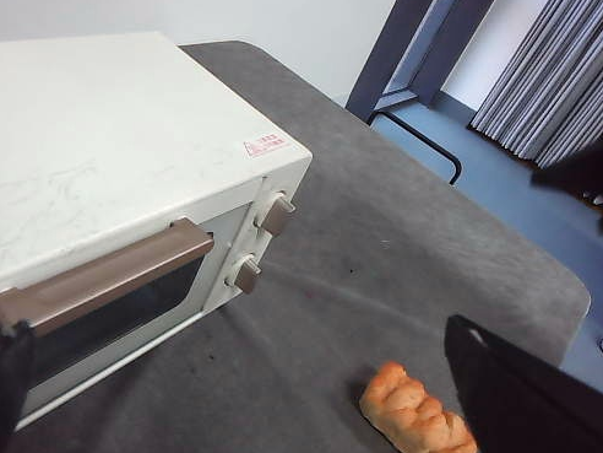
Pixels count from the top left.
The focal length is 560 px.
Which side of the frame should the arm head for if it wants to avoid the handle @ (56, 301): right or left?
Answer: right
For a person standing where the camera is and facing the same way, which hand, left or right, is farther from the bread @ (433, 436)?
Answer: left
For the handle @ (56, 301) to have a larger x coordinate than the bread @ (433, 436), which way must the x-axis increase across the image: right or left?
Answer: left
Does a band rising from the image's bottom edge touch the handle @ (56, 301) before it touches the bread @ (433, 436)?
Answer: no
